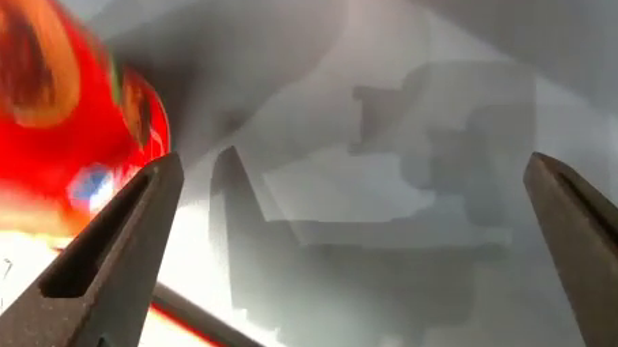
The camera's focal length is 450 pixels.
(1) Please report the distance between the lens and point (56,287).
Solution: 83 mm
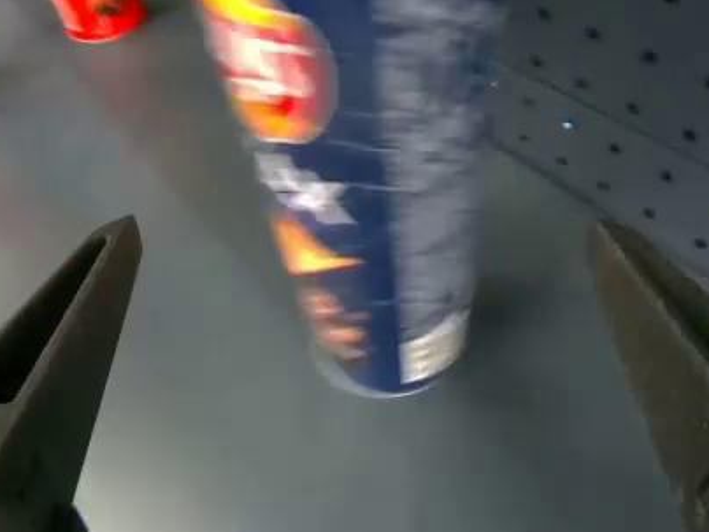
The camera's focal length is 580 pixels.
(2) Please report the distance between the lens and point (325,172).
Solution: 142 mm
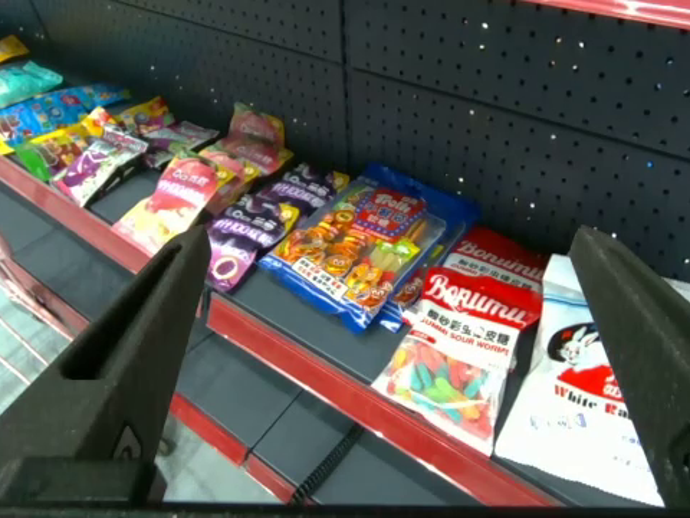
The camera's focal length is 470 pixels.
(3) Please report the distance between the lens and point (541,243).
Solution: 612 mm
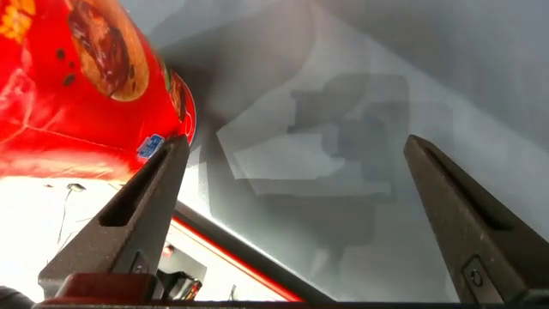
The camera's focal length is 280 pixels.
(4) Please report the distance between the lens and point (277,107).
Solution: 160 mm
